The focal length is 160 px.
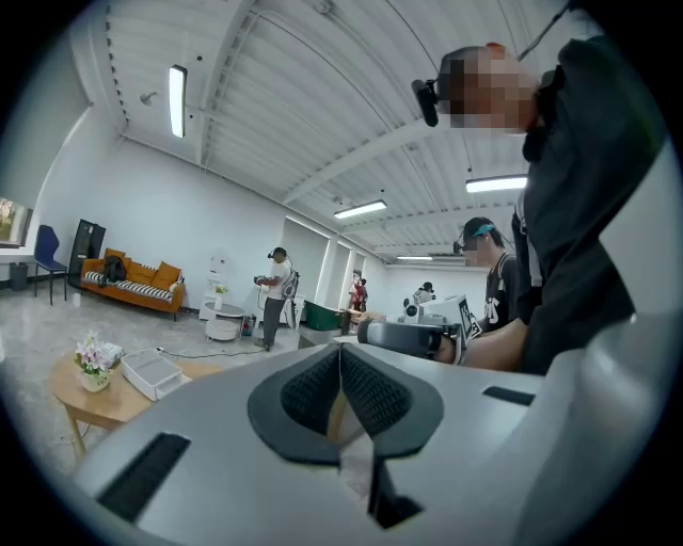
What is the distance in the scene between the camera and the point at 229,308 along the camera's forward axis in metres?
2.091

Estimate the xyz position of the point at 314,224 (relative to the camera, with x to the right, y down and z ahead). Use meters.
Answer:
(-0.729, -1.240, 4.410)

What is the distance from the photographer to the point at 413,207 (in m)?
2.933

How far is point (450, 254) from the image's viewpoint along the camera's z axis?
4522mm

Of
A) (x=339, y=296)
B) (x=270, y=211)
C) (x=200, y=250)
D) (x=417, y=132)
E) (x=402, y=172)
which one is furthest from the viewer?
(x=339, y=296)

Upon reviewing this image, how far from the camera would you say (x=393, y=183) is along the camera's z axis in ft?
7.948

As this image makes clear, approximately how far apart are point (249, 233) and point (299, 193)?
1.373 m

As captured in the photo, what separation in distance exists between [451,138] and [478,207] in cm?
160.6

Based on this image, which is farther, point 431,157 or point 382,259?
point 382,259

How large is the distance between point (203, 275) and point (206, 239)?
2.297 ft

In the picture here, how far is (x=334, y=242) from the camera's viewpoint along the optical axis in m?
4.977

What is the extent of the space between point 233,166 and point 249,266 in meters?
2.084

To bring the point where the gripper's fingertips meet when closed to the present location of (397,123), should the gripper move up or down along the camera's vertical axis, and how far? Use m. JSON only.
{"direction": "up", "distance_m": 1.654}

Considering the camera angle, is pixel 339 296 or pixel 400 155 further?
pixel 339 296

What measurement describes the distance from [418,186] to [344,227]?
264.9 centimetres

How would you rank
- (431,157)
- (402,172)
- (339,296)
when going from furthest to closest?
(339,296) → (402,172) → (431,157)

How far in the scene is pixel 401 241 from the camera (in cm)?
480.7

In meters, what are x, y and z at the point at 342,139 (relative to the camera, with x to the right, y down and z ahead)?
(0.024, -1.676, 1.751)

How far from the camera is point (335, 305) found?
17.213ft

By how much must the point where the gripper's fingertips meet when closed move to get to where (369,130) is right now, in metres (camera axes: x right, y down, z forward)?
(0.343, -1.691, 1.435)

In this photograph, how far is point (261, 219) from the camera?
3322mm

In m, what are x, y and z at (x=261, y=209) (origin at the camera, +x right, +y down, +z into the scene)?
(-1.762, -1.330, 3.303)

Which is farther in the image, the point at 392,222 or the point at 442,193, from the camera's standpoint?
the point at 392,222

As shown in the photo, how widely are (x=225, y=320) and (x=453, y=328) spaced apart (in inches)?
119.75

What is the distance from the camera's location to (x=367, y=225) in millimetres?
4073

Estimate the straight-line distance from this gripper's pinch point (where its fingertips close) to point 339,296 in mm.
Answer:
5317

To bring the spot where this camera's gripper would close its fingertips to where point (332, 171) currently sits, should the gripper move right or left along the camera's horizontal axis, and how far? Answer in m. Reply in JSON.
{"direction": "left", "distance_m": 0.122}
